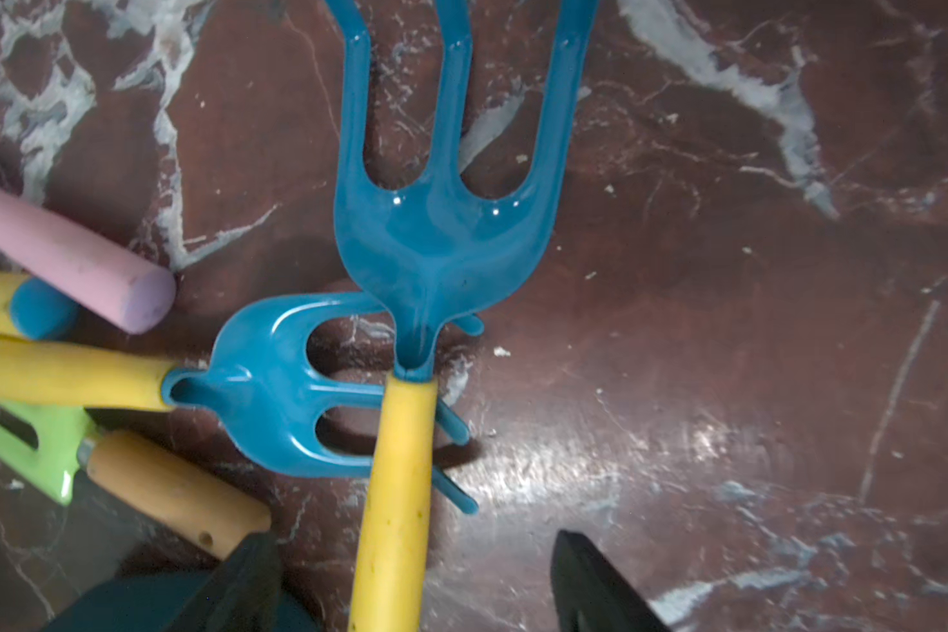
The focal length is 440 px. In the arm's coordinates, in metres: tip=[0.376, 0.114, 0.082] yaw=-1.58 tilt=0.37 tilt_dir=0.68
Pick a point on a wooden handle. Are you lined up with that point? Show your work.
Wooden handle: at (214, 515)
Spot straight below the gripper: (458, 421)
Offset right in the picture ≈ -0.091 m
Offset up in the picture ≈ -0.038 m
Picture right, in the arm's axes = (cos(yaw), sin(yaw)) = (cos(-1.58), sin(-1.58)) = (-0.009, -1.000)
Picture up, in the arm's axes = (-sin(yaw), cos(yaw)) = (1.000, -0.009)
Move = offset right × picture right + offset up × picture up = -0.091 × (-0.009, -1.000) + (-0.038) × (1.000, -0.009) = (-0.037, 0.091) m
Goal = tip + move = (0.376, 0.114) + (-0.037, 0.091) = (0.339, 0.205) m
Length of the move = √((-0.037)² + 0.091²) = 0.098 m
Lined up (within 0.02 m)? 0.098 ≥ 0.02, so no
